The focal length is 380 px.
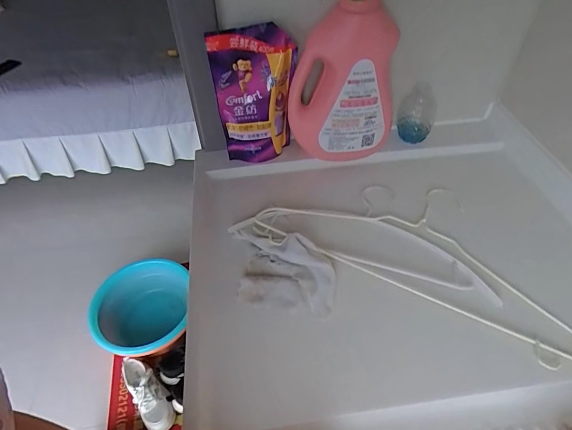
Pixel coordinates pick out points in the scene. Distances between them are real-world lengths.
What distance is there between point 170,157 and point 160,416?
43.99 inches

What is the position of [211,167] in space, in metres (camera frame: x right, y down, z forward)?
(-0.136, -0.086, 0.685)

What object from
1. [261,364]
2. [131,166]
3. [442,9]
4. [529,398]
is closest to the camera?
[529,398]

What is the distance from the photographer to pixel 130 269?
57.43 inches

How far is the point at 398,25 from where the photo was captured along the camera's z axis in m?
0.556

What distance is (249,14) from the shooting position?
701 mm

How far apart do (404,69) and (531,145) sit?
24.7cm

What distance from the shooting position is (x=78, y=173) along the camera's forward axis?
1764 mm

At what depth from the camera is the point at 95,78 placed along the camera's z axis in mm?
1528

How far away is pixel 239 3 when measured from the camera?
2.083 ft

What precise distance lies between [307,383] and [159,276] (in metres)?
1.106

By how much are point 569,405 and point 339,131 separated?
18.25 inches

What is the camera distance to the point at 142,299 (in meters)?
1.504

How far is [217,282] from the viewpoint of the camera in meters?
0.490

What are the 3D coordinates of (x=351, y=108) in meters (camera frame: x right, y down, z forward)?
(0.103, -0.169, 0.598)

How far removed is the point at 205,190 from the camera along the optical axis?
662 mm

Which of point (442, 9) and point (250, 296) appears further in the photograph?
point (442, 9)

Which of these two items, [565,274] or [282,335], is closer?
[282,335]

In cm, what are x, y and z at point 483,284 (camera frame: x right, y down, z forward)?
(26.0, 9.2, 49.8)

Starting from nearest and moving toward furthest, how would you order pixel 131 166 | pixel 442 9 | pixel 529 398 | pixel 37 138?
pixel 529 398
pixel 442 9
pixel 37 138
pixel 131 166

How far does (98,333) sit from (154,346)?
0.232 m

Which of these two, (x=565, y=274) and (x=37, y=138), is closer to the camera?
(x=565, y=274)

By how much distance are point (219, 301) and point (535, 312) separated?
15.40 inches
